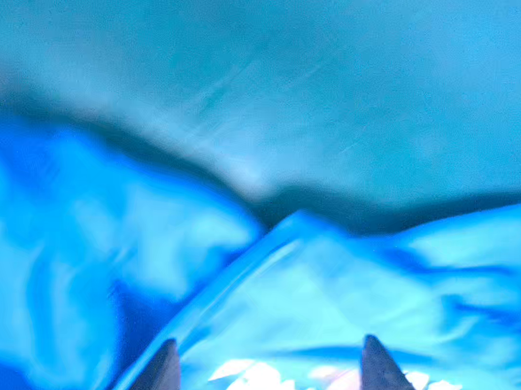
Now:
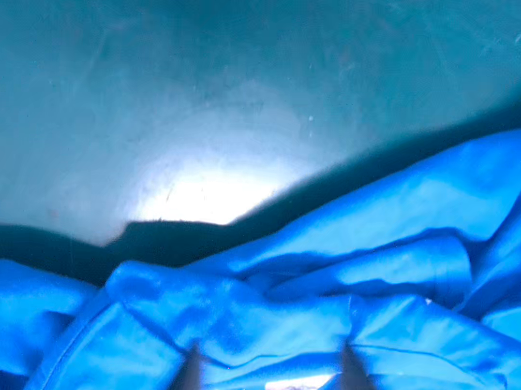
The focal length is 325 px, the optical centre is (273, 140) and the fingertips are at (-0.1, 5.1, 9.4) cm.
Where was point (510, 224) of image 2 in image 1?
out of view
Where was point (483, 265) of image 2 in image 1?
out of view
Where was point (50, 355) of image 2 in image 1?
[219, 278]
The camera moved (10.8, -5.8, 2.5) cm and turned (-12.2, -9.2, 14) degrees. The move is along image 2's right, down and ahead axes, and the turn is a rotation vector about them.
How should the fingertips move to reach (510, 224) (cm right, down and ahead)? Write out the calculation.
Same point in image 1: out of view, so can't triangulate
Depth by eye ≈ 17.6 cm
Right of the camera ≈ 12.9 cm
Down from the camera ≈ 4.2 cm
From the fingertips = (right, down, depth) - fingertips = (12.9, 4.2, 17.6) - (-0.1, 5.1, 9.4) = (13.0, -0.9, 8.2) cm
Between the fingers? no
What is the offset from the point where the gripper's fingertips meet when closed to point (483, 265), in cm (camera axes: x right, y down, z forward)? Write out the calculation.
Same point in image 1: out of view, so can't triangulate
Depth by eye ≈ 18.3 cm
Right of the camera ≈ 11.9 cm
Down from the camera ≈ 6.5 cm
From the fingertips = (right, down, depth) - fingertips = (11.9, 6.5, 18.3) - (-0.1, 5.1, 9.4) = (12.0, 1.4, 8.9) cm
Between the fingers? no
